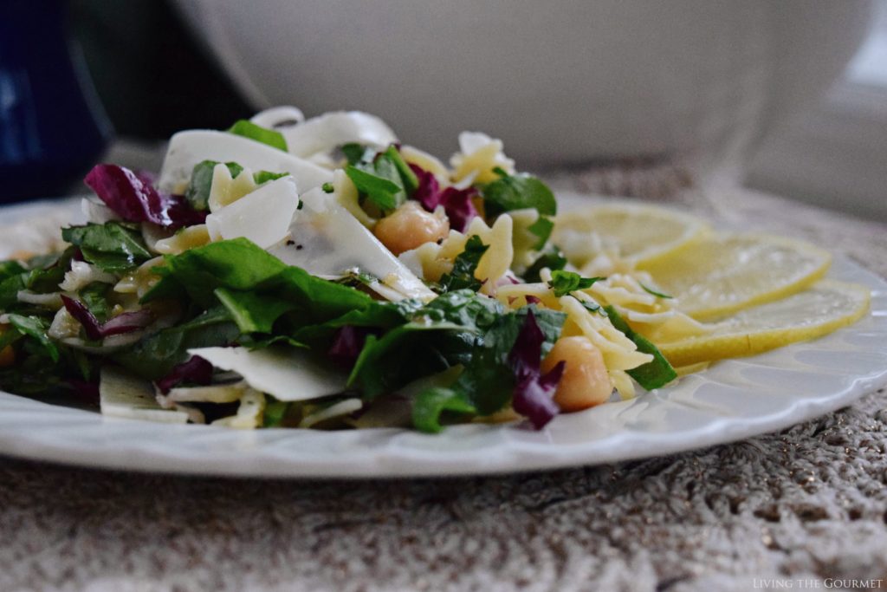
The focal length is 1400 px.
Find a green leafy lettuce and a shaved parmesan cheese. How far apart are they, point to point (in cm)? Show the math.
Green leafy lettuce: pixel (109, 245), depth ≈ 29.3 cm
Shaved parmesan cheese: pixel (234, 152), depth ≈ 31.0 cm
Gap in the image plane ≈ 3.2 cm
Depth gap = 31.0 - 29.3 = 1.7 cm
Distance = sqrt(gap in the image plane^2 + depth gap^2) = sqrt(3.2^2 + 1.7^2) = 3.6 cm
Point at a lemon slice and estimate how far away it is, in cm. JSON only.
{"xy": [775, 324], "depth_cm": 31.0}
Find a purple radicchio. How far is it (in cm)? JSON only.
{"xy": [140, 198], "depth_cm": 29.8}
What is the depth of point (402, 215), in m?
0.299
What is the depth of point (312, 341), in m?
0.269
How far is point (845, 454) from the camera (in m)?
0.270
